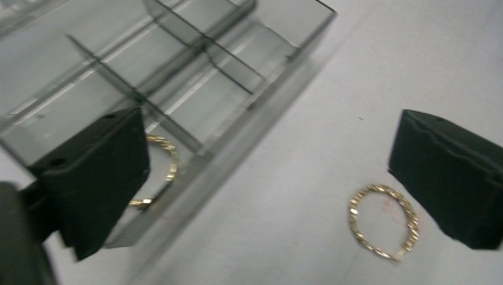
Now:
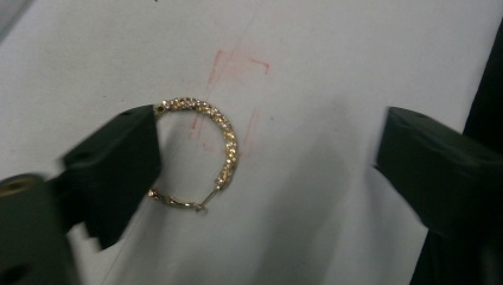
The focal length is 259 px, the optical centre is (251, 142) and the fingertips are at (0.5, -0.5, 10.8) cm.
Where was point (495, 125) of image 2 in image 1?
out of view
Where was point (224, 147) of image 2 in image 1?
[406, 222]
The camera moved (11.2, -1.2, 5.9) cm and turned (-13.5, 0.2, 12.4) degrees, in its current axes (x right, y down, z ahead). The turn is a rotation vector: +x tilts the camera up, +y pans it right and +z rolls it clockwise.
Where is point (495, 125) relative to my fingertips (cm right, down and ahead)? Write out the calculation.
In image 1: out of view, so can't triangulate
Estimated depth: about 11.4 cm
Right of the camera: about 10.9 cm
Down from the camera: about -0.8 cm
From the fingertips = (right, down, depth) - fingertips = (10.9, -0.8, 11.4) - (0.5, -0.5, 10.8) = (10.4, -0.3, 0.6) cm
Between the fingers? no
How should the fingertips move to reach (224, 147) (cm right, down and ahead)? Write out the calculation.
In image 1: (406, 222)
Lens distortion: small
Corrected for the turn = (406, 222) rotated by (13.5, -0.2, -12.4) degrees = (407, 126)
Disparity in x = 407 - 224 = 183 px
Pixels from centre = 407 - 251 = 156 px
Depth = (focal length * move right - pixels from centre * move ahead) / disparity = (259 * 11.2 - 156 * 5.9) / 183 = (2900.8 - 920.4) / 183 = 1980.4 / 183 = 10.8 cm
Right of the camera = (x - centre x) * depth / focal length = (224 - 251) * 10.8 / 259 = -1.1 cm
Down from the camera = (y - centre y) * depth / focal length = (147 - 142) * 10.8 / 259 = 0.2 cm
From the fingertips = (right, down, depth) - fingertips = (-1.1, 0.2, 10.8) - (0.5, -0.5, 10.8) = (-1.6, 0.7, 0.0) cm
Between the fingers? yes
